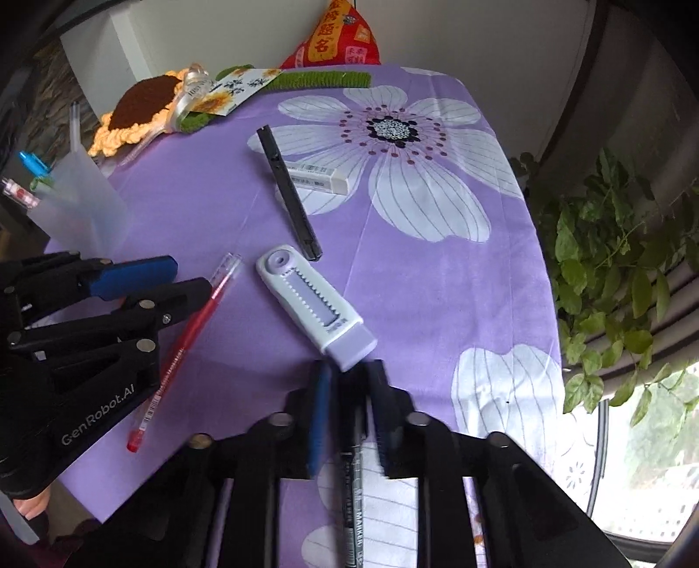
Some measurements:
(1) Could you estimate how far the black marker seen at (355, 493) is from the camera? Reply in plain English.
Solution: About 9.7 cm.
(2) I want to know how far the white correction tape seen at (316, 302) is from the camera. Reply in plain English.
Solution: Estimated at 12.6 cm.
(3) Depth reading at the spot at (539, 287)? Reply in plain English.
Solution: Depth: 14.0 cm.
(4) How far away from the viewer does the spot at (201, 416) sit? Reply in plain English.
Solution: I'd estimate 12.0 cm.
(5) Is the distance from the camera to the spot at (198, 340) greater than the distance to the spot at (455, 103)?
Solution: no
